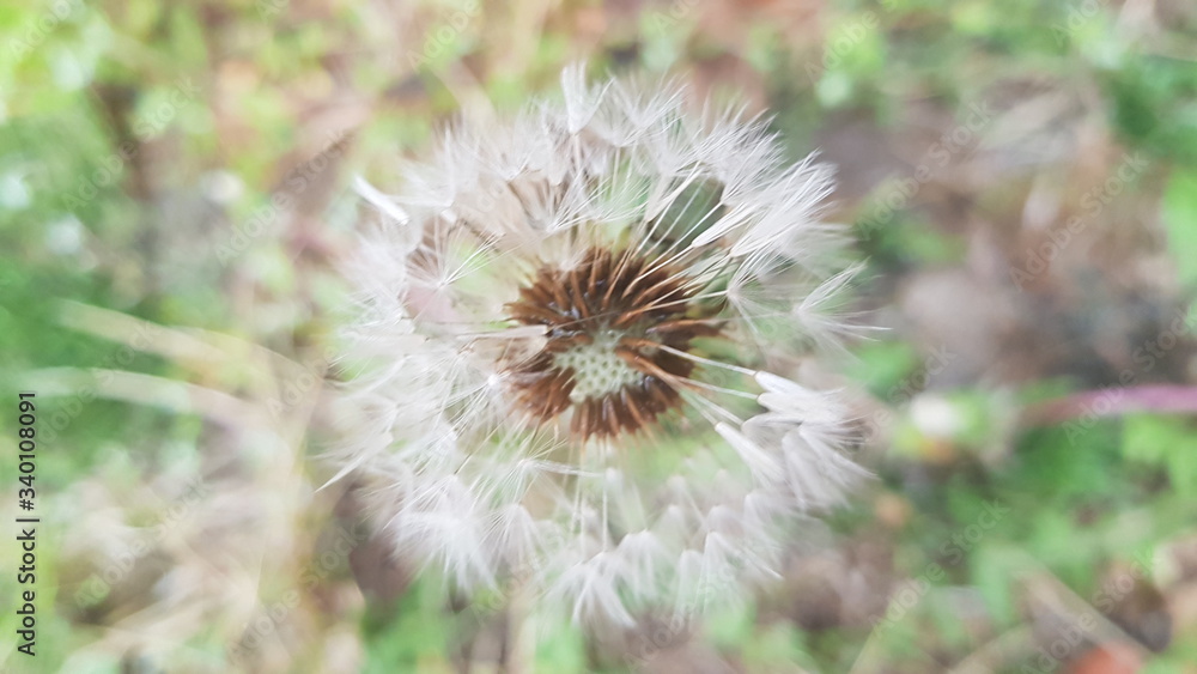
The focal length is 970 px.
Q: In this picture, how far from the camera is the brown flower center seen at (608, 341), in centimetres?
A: 7.4 cm
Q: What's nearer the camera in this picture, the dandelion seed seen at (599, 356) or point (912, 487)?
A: the dandelion seed seen at (599, 356)
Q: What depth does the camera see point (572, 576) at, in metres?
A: 0.078 m
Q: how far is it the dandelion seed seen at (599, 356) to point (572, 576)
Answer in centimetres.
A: 1.8 cm
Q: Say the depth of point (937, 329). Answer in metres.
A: 0.095 m
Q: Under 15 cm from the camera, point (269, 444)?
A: yes
